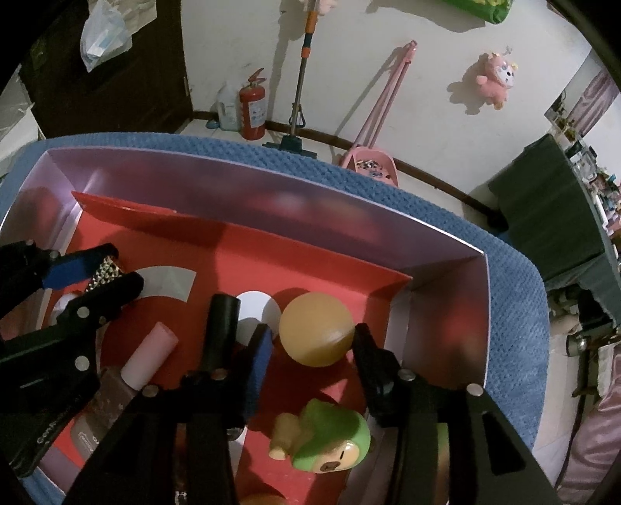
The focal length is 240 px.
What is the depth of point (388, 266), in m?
0.122
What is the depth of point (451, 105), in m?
0.734
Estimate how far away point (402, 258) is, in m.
0.114
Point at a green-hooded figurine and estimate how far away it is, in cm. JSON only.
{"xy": [330, 439], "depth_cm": 8.1}
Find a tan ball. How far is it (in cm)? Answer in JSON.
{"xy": [316, 333], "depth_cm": 11.1}
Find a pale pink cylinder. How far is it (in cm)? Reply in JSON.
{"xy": [149, 356], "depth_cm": 10.1}
